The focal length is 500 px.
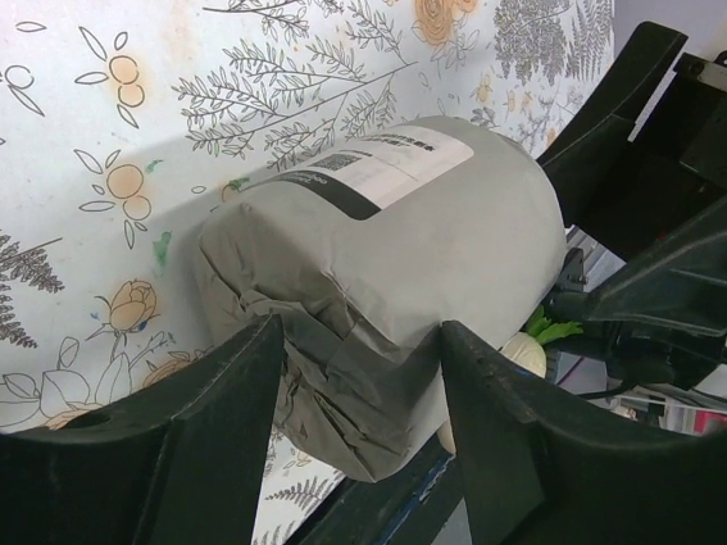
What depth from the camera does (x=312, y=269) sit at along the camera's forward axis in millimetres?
135

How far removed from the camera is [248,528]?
0.360 ft

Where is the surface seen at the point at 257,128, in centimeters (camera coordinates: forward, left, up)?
(21.0, 4.5, 6.0)

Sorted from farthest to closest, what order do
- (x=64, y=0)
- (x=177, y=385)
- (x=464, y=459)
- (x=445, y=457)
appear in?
1. (x=445, y=457)
2. (x=64, y=0)
3. (x=464, y=459)
4. (x=177, y=385)

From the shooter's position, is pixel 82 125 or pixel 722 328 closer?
pixel 82 125

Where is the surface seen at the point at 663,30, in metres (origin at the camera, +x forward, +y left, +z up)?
(0.221, -0.134, 0.108)

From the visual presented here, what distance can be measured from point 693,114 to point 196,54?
0.721 ft

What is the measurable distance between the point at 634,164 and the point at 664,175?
0.01 meters

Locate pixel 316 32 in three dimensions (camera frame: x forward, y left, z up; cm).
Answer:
(22.7, 2.2, 10.9)

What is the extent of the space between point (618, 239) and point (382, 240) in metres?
0.17

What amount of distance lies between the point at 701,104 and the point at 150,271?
0.818ft

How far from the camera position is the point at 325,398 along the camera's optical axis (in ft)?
0.50

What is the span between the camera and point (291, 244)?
0.14 m

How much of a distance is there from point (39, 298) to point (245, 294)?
64mm

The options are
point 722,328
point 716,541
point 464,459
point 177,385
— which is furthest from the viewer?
point 722,328

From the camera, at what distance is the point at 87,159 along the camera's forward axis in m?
0.16

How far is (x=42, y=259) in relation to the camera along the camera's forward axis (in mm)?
155

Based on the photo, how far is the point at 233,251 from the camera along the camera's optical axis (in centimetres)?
15.6

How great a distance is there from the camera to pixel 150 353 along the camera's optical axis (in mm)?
188

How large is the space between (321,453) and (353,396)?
0.123 ft

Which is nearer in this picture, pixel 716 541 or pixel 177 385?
pixel 716 541

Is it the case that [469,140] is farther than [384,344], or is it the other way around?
[469,140]

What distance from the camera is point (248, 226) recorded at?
14.7 centimetres
